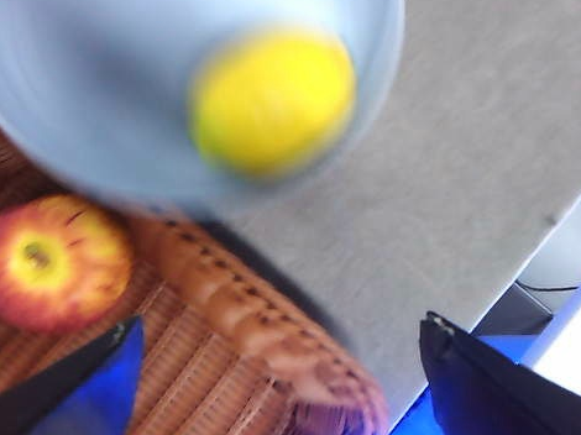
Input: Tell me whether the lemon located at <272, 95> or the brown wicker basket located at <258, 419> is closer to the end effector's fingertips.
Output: lemon
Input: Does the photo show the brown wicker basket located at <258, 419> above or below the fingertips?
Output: below
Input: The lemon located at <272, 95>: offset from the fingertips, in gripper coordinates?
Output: left 0.4 cm, up 3.9 cm, forward 11.5 cm
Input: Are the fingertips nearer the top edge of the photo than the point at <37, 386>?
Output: yes
